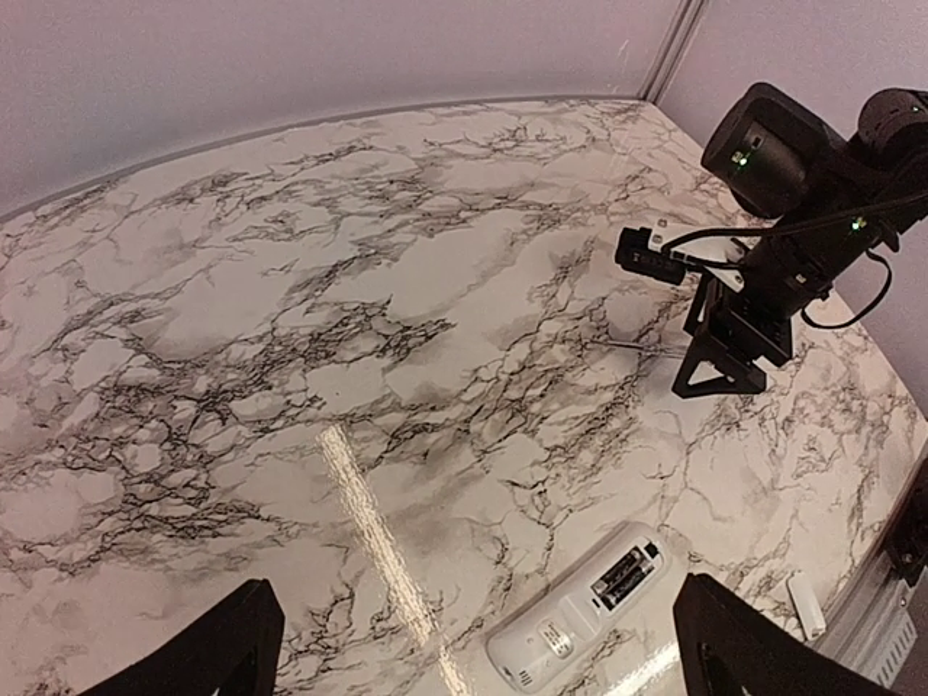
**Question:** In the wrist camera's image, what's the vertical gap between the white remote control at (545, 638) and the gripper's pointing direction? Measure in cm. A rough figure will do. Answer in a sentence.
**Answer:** Seen from the wrist camera, the white remote control sits off the gripper axis vertically, at 17 cm down.

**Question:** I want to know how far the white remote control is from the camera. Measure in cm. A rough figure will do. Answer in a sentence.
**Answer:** The distance between the lens and the white remote control is 26 cm.

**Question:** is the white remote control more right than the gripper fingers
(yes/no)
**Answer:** Yes

